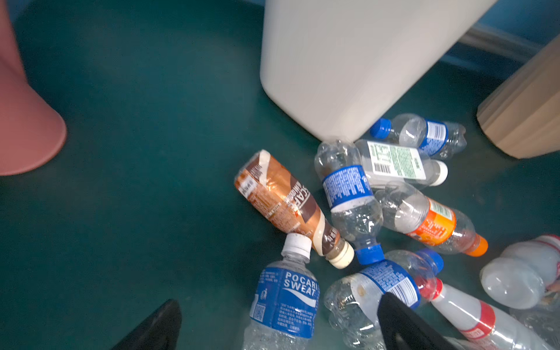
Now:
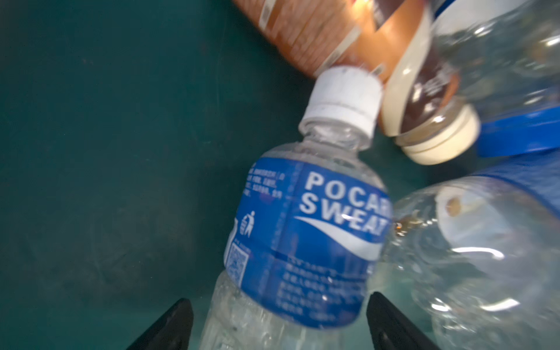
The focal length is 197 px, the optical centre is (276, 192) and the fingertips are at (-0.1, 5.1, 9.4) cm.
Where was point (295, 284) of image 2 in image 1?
[284, 314]
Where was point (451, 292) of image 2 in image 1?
[352, 329]
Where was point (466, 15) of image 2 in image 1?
[337, 209]
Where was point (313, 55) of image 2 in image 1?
[285, 228]
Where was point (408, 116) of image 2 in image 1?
[325, 248]
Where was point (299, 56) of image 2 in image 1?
[280, 227]
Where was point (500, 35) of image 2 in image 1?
[351, 216]
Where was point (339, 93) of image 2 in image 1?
[295, 242]
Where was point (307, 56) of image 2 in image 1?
[283, 228]
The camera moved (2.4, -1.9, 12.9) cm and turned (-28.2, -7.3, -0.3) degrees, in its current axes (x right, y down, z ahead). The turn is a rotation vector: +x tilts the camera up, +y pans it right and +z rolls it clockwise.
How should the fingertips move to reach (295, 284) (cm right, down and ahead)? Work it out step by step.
In image 1: (284, 314)
Lens distortion: small, but non-square pixels can throw off triangulation
Depth by eye ≈ 6.1 cm
Right of the camera ≈ 0.6 cm
Down from the camera ≈ 2.6 cm
Offset = (right, down, depth) - fingertips = (0.6, 2.6, 6.1) - (-0.1, 5.1, 9.4) = (0.7, -2.5, -3.3) cm
If I closed now, would that point be between the fingertips? no
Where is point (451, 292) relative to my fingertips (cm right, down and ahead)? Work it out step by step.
In image 1: (352, 329)
Lens distortion: small
Corrected for the turn = (352, 329) rotated by (28.2, 7.3, 0.3) degrees = (365, 219)
Shift in x = 365 - 451 = -86 px
Pixels from centre = 365 - 276 = 89 px
Depth = (focal length × move right - pixels from centre × move ahead) / shift = (197 × 2.4 - 89 × 12.9) / (-86) = (472.8 - 1148.1) / (-86) = -675.3 / (-86) = 7.9 cm
Right of the camera ≈ 7.1 cm
Down from the camera ≈ 3.7 cm
Offset = (right, down, depth) - fingertips = (7.1, 3.7, 7.9) - (-0.1, 5.1, 9.4) = (7.2, -1.4, -1.5) cm
If I closed now, would that point be between the fingertips? no
